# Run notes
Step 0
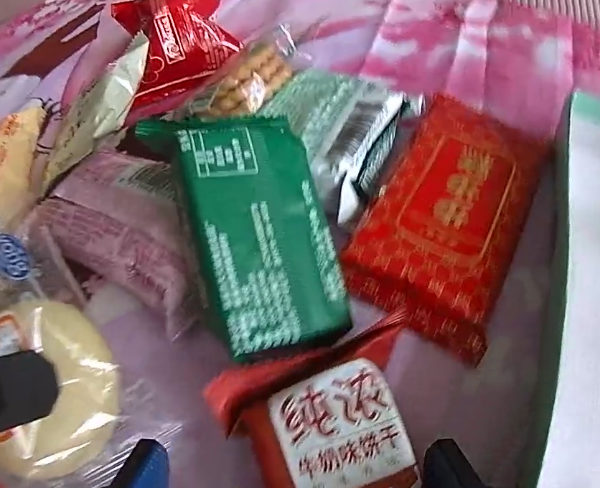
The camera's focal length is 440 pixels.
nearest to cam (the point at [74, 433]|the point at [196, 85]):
the point at [74, 433]
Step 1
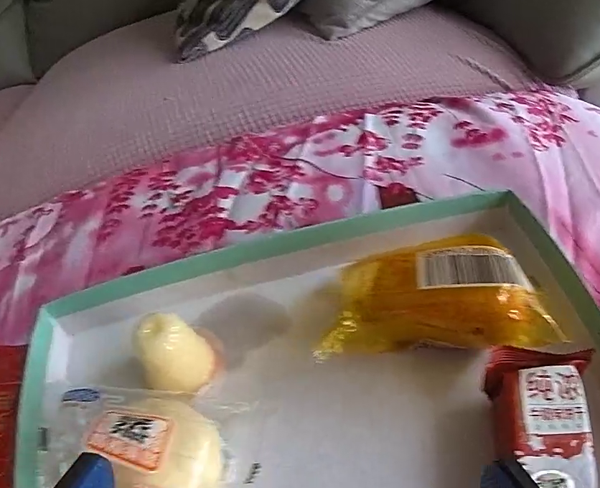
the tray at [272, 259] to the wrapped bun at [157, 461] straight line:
0.133 m
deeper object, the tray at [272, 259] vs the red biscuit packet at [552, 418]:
the tray
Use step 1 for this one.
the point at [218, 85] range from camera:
0.433 m
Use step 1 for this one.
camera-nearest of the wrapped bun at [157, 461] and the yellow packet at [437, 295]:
the wrapped bun
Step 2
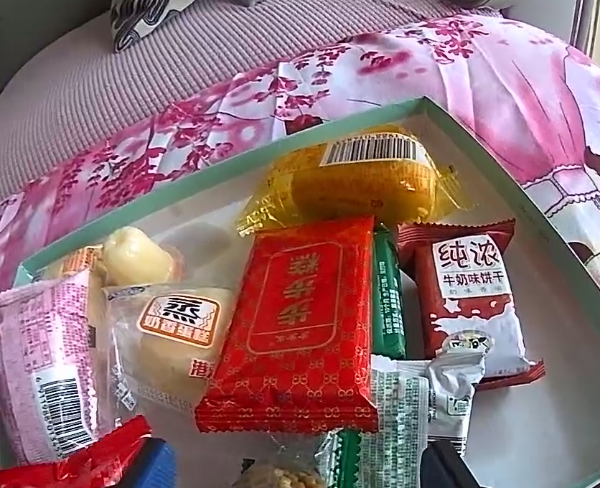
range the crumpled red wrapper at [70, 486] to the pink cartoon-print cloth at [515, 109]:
0.339 m
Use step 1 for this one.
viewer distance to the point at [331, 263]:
0.254 m
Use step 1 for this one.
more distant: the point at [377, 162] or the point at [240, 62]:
the point at [240, 62]
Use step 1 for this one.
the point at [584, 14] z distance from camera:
0.379 m
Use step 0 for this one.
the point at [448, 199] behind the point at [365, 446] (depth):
0.056 m
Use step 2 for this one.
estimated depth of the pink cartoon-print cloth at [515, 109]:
0.282 m
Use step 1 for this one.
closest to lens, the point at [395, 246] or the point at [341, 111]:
the point at [395, 246]
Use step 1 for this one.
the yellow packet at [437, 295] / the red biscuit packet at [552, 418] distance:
0.073 m
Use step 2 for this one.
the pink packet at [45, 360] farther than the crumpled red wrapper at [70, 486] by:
0.029 m
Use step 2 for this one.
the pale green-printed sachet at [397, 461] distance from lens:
0.130 m
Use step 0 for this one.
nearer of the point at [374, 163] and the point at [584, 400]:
the point at [584, 400]
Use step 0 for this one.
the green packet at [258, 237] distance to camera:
0.124 m
